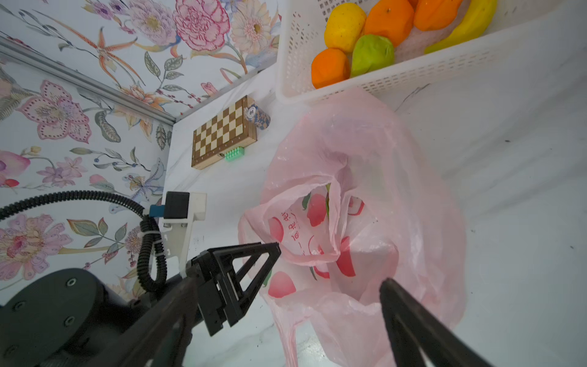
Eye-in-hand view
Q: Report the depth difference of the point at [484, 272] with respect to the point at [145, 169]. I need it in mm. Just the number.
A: -522
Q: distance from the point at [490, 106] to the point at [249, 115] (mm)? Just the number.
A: 420
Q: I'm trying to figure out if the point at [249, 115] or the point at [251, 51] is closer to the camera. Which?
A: point at [249, 115]
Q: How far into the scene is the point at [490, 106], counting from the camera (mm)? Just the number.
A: 277
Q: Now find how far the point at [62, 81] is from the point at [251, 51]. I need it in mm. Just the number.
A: 585
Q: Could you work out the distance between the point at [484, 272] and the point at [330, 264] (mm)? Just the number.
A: 186
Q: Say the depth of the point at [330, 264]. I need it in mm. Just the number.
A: 317
